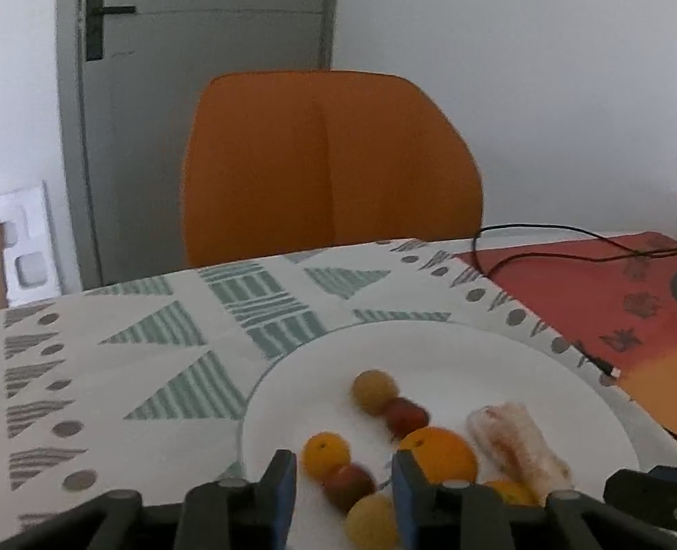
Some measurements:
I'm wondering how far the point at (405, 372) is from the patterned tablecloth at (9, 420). Approx. 25.6 centimeters.
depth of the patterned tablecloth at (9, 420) Approx. 26.1 centimeters.
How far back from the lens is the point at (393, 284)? Approx. 44.9 centimeters.
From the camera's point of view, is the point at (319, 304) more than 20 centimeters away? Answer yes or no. Yes.
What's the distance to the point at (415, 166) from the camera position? Approx. 79.4 centimeters.
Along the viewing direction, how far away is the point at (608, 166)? Approx. 83.7 centimeters.
